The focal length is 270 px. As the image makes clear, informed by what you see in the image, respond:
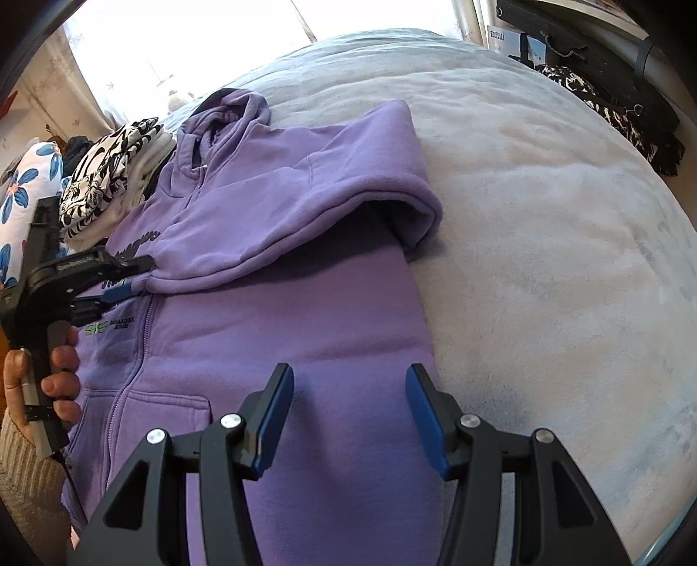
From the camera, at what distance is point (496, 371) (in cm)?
12.7

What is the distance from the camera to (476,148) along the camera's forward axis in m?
0.22

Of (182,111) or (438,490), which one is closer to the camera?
(438,490)

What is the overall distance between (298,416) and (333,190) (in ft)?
0.41

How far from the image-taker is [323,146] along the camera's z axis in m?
0.25

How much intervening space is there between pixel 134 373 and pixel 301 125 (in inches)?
14.61

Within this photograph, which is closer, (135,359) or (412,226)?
(412,226)

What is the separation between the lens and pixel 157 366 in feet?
0.56

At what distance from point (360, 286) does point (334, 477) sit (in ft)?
0.35

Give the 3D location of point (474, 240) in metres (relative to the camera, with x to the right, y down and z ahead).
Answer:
(0.088, -0.041, 0.170)

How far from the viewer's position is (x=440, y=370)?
0.446 ft

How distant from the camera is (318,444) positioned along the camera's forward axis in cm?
11.5

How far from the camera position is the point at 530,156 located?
19.9cm

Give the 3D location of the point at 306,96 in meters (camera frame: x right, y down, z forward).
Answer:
(-0.080, -0.377, 0.384)

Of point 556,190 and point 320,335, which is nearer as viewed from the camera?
point 320,335

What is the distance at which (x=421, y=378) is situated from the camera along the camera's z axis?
0.328 ft

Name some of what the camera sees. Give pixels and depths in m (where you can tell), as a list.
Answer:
- elbow (418, 213)
- purple hoodie (305, 340): 0.152 m
- grey blanket (545, 261): 0.147 m

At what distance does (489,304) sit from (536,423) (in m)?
0.08
